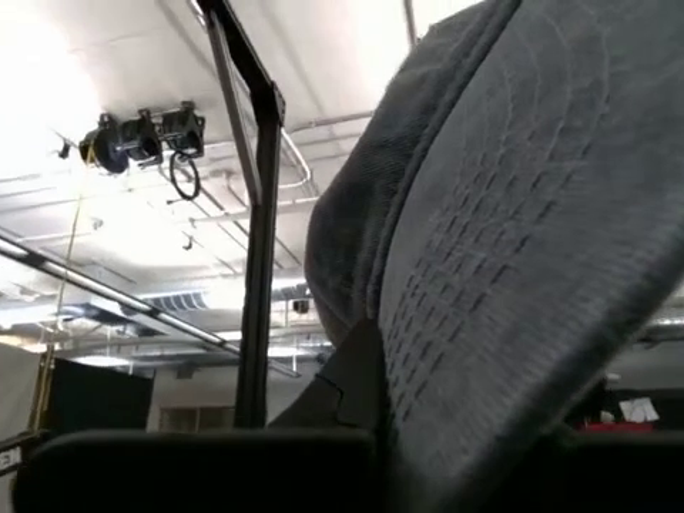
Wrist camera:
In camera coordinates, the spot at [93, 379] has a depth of 99.7 inches.
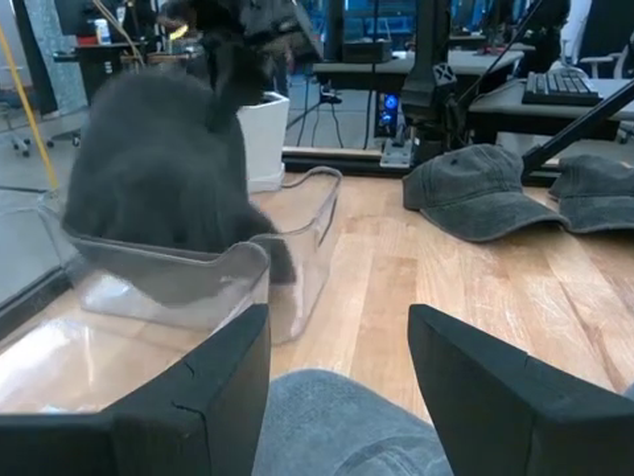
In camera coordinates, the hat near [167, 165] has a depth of 13.4 inches.
